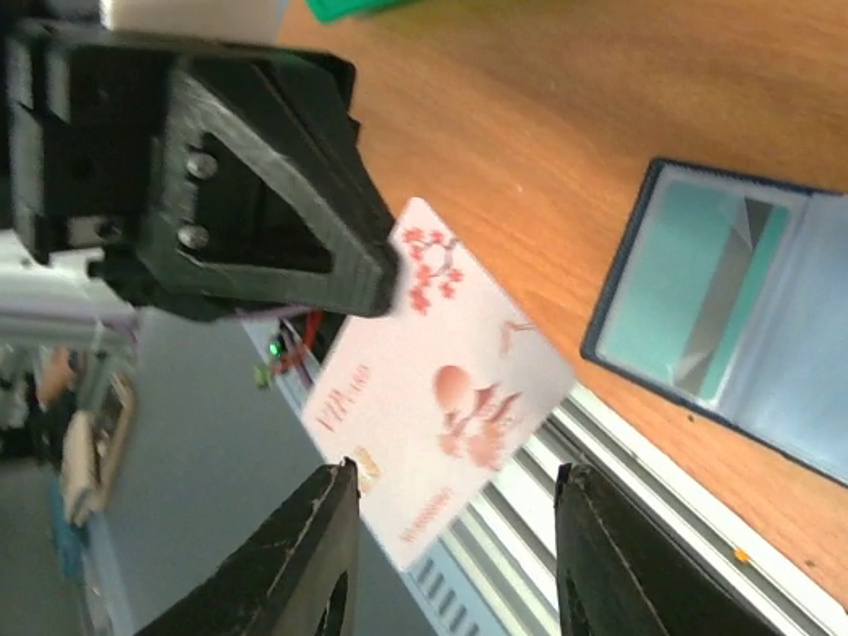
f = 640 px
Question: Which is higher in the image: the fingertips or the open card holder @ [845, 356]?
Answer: the open card holder @ [845, 356]

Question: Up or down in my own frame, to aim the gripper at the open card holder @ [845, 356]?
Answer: down

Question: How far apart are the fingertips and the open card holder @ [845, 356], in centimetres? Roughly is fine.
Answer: roughly 19 centimetres

